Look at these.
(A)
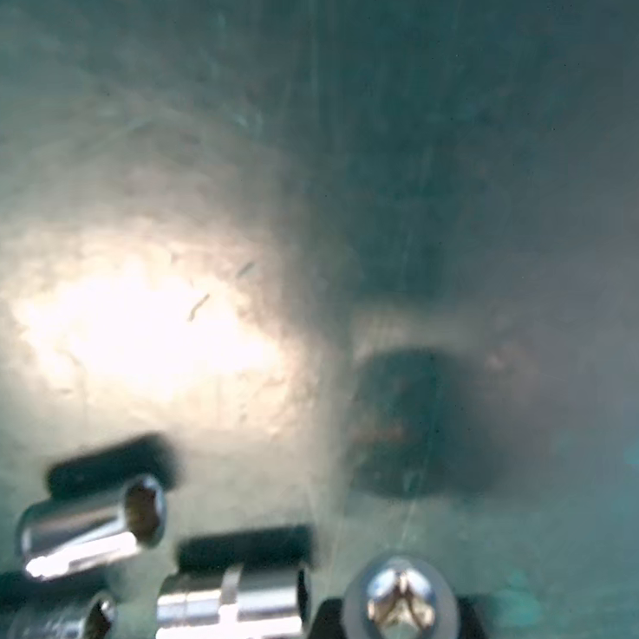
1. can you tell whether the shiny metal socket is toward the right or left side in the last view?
left
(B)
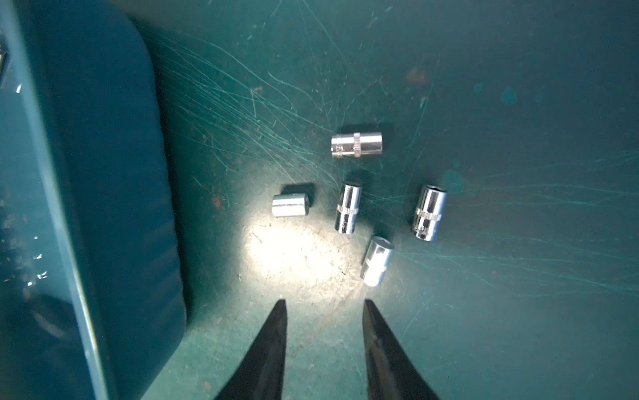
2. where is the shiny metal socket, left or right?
right
